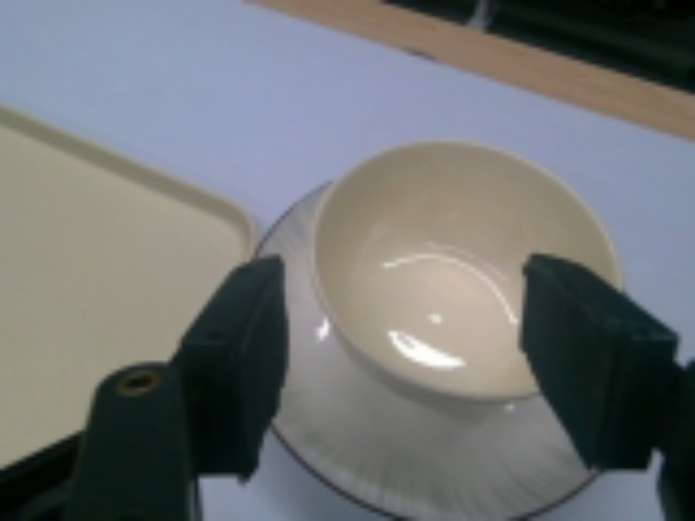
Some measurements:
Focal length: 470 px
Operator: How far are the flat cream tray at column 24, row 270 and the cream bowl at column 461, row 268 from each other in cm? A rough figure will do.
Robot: Looks like 23 cm.
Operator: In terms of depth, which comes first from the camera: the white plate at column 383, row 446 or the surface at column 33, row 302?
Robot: The white plate at column 383, row 446 is closer to the camera.
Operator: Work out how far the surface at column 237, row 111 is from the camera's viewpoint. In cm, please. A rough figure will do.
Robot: Estimated at 33 cm.
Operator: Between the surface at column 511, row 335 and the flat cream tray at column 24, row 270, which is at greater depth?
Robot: The flat cream tray at column 24, row 270, it's more distant.
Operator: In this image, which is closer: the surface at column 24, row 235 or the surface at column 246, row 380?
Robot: Looks like the surface at column 246, row 380.
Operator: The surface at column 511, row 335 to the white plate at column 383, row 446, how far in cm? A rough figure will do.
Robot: Just about 8 cm.
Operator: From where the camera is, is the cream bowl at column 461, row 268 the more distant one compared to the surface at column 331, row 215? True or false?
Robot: true
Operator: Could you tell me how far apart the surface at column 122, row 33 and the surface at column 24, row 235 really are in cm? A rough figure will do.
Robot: Just about 20 cm.
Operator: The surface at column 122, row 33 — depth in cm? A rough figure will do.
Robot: 38 cm.
